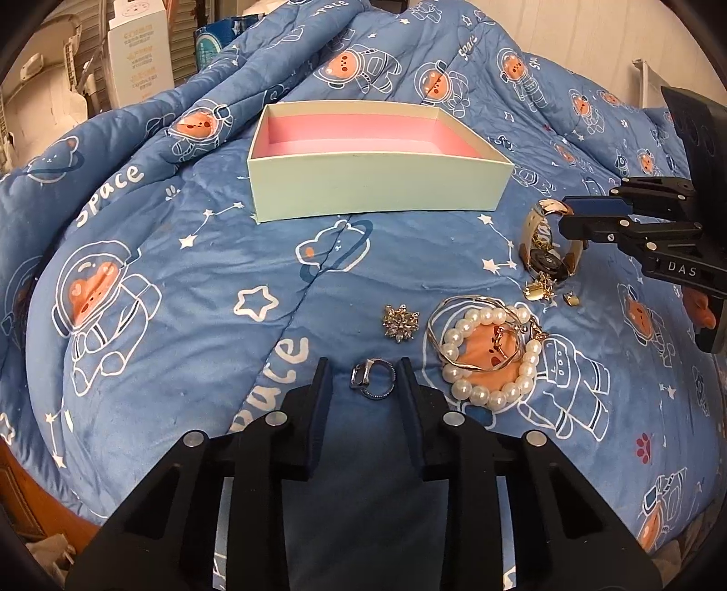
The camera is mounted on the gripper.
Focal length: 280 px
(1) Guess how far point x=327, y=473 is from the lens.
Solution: 9.0 cm
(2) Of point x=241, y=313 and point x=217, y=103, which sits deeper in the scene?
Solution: point x=217, y=103
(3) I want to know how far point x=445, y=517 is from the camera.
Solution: 7.9 cm
